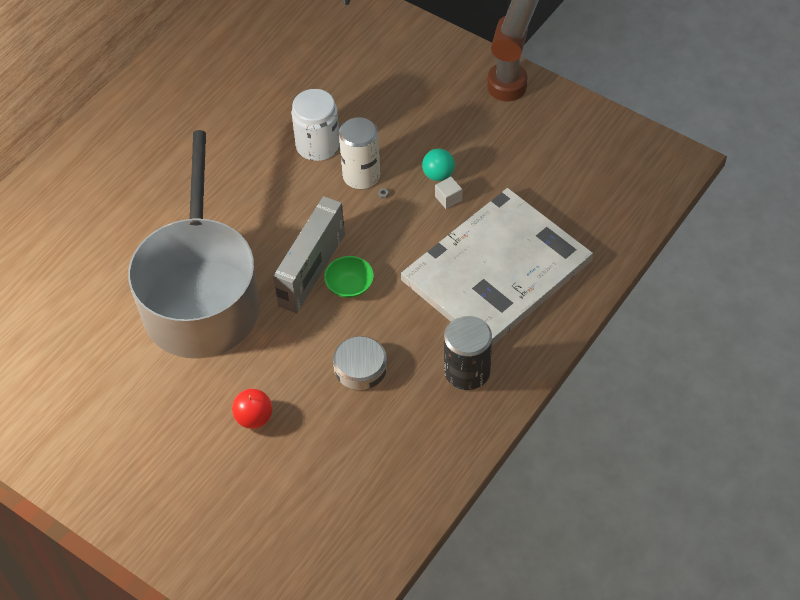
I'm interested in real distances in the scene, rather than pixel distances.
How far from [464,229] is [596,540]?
99.2cm

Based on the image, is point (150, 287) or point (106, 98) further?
point (106, 98)

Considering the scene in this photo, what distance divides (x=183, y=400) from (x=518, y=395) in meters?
0.53

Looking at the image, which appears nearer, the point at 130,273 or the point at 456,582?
the point at 130,273

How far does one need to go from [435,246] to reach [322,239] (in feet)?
0.64

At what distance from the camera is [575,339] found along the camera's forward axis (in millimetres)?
2347

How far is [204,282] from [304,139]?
12.35 inches

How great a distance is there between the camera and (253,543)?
7.083 feet

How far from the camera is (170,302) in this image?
7.883ft

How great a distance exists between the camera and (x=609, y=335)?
3433 mm

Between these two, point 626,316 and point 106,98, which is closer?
point 106,98

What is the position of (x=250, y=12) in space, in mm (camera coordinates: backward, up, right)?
(-2783, 552, -287)

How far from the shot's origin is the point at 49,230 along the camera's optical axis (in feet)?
8.20

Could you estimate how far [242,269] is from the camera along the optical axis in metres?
2.42

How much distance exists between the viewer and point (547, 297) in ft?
7.83

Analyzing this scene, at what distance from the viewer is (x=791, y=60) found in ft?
12.84

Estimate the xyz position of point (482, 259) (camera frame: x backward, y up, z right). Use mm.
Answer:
(-2414, 67, 137)
